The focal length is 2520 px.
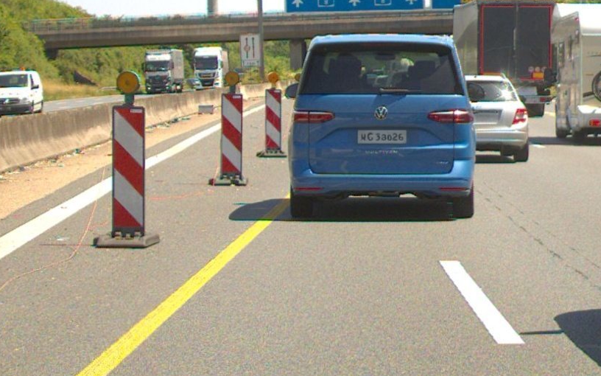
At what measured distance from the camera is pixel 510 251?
21214mm

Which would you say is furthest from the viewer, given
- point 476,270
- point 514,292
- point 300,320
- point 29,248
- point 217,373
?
point 29,248

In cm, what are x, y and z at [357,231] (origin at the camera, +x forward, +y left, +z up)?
(2369, -53, -40)

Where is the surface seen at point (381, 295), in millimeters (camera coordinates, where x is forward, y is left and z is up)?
(17061, -550, -718)

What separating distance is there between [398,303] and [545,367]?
3.43 meters

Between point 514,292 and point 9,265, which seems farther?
point 9,265

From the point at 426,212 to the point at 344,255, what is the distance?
6.10 meters

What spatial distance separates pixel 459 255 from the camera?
2074 centimetres

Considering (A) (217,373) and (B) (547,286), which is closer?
(A) (217,373)

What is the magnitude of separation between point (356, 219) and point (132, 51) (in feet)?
15.7

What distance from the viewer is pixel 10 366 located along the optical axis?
42.6ft

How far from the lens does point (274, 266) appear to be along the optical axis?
19.7m

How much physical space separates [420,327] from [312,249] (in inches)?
259

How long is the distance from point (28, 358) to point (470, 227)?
1168 cm

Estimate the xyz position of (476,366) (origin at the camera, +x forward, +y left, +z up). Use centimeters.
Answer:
(1317, -92, -93)

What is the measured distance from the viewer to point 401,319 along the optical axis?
50.4 feet

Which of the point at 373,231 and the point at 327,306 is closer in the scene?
the point at 327,306

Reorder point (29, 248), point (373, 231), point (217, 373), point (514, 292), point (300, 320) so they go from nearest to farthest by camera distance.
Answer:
point (217, 373), point (300, 320), point (514, 292), point (29, 248), point (373, 231)

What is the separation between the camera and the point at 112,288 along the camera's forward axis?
17514mm

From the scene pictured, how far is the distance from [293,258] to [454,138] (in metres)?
4.55

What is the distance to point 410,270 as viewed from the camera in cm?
1917

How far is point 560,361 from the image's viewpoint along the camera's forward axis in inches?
520

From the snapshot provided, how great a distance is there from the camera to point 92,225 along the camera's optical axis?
2441 cm
